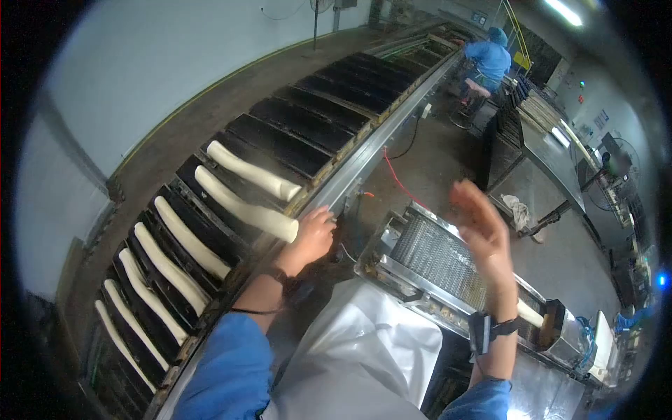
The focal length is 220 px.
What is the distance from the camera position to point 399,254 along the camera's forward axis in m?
0.57

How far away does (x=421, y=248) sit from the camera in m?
0.57

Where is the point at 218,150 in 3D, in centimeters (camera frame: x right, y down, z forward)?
(-37.9, -20.5, 54.4)

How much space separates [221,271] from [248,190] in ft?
0.65

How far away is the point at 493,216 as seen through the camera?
250 mm

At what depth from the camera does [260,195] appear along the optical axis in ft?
1.55

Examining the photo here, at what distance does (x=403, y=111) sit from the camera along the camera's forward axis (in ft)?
2.56

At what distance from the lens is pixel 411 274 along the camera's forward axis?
21.03 inches

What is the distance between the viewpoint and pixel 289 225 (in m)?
0.42

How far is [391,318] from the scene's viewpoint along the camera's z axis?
26.41 inches

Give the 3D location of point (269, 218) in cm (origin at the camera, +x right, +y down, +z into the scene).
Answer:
(-15.2, -0.1, 42.0)

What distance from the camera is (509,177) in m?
1.36

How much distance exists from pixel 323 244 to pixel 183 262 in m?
0.34

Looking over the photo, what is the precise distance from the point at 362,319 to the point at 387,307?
0.506ft

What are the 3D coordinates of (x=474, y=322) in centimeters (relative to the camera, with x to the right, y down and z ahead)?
(20.2, 16.1, 26.0)
